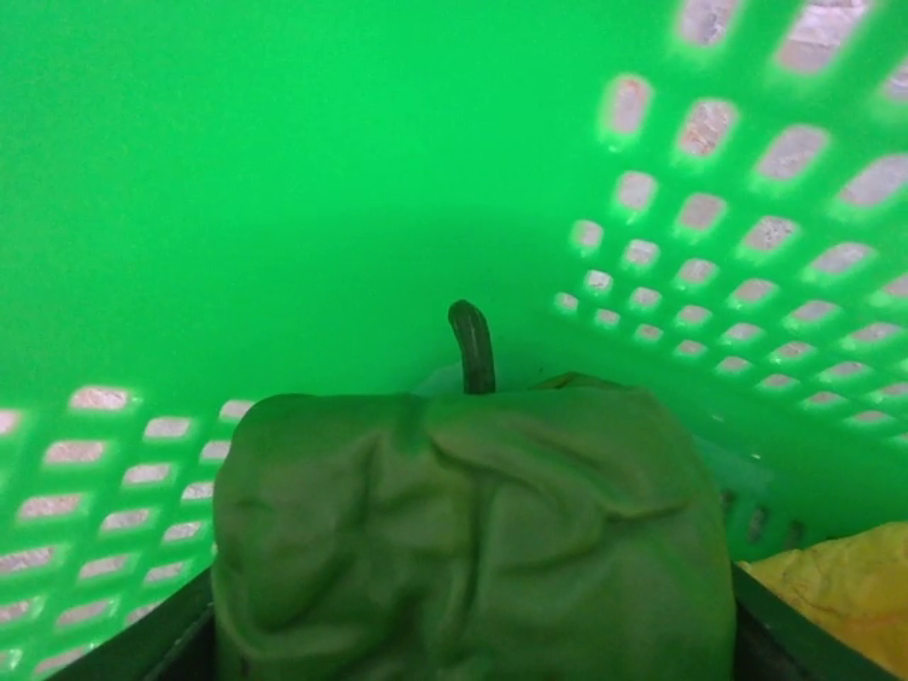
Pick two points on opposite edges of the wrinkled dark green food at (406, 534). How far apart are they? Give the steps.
True span ≈ 6.3 cm
Endpoints: (216, 534), (724, 534)
Span in pixels = 724 - 216 = 508 px
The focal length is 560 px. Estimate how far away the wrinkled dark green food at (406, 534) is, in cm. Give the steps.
Depth = focal length · true span / span in pixels = 560 · 6.3 / 508 = 6.9 cm
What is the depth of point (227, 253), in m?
0.06
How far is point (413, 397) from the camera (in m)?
0.08
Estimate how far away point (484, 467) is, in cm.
6.8
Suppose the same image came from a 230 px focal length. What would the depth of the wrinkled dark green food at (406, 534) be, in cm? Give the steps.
Depth = focal length · true span / span in pixels = 230 · 6.3 / 508 = 2.9 cm
